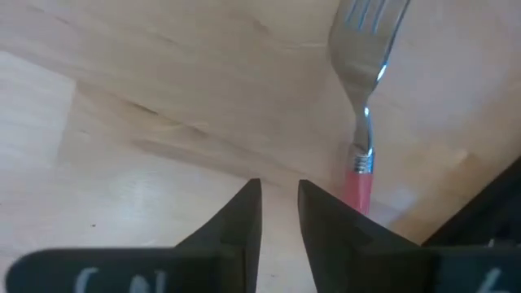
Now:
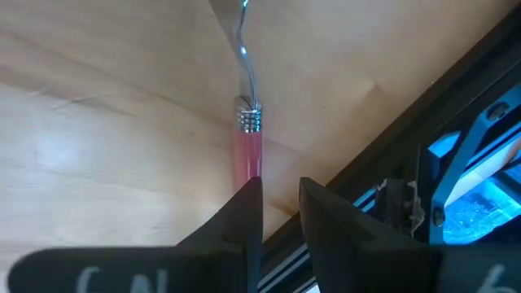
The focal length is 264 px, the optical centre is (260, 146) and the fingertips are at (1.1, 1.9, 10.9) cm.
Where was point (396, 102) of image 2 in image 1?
[489, 167]
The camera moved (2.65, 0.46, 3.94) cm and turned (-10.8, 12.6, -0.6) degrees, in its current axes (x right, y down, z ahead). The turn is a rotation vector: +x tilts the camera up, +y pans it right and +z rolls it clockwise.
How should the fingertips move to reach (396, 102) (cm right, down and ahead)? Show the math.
Same point in image 1: (489, 167)
Lens distortion: small, but the shift is too small to rely on once the turn is undone
Estimated depth: about 13.0 cm
Right of the camera = (x - centre x) * depth / focal length = (396 - 260) * 13.0 / 264 = 6.7 cm
Down from the camera = (y - centre y) * depth / focal length = (102 - 146) * 13.0 / 264 = -2.2 cm
From the fingertips = (right, down, depth) - fingertips = (6.7, -2.2, 13.0) - (1.1, 1.9, 10.9) = (5.6, -4.1, 2.1) cm
Between the fingers? no
